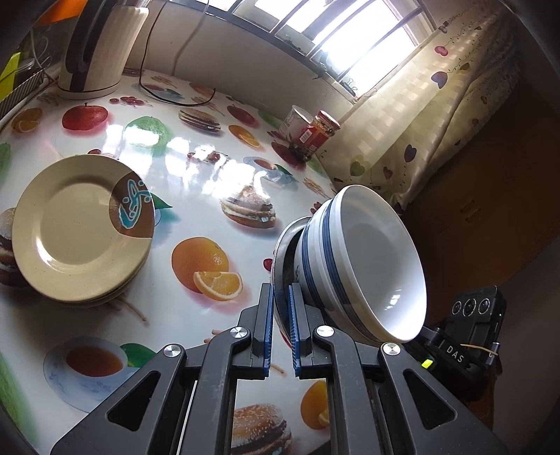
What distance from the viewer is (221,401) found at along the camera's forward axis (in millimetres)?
45

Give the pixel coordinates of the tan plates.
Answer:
[82, 228]

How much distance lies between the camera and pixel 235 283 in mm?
226

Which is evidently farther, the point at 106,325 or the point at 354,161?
the point at 354,161

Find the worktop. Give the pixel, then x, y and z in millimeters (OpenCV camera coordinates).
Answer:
(196, 308), at (-77, 69, 183)

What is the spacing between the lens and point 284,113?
63.3 cm

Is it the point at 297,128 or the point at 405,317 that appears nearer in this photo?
the point at 405,317

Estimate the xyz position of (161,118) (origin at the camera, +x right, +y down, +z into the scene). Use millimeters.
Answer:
(-201, -201, 291)

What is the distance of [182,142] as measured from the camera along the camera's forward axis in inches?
11.46

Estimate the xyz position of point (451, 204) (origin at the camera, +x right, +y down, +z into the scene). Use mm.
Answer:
(852, -148, 797)

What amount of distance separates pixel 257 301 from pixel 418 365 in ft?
0.63

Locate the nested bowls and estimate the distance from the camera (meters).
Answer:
[364,265], 0.163 meters

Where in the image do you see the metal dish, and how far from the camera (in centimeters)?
(281, 252), 13.3 centimeters

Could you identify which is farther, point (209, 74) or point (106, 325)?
point (209, 74)

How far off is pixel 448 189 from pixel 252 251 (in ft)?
3.51

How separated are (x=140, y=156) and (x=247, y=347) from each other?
0.27 meters

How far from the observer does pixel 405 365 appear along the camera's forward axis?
55mm

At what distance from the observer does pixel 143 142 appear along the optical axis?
24.1 centimetres

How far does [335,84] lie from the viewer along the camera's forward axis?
22.77 inches

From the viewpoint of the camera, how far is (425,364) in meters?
0.18

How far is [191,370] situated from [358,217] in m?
0.15
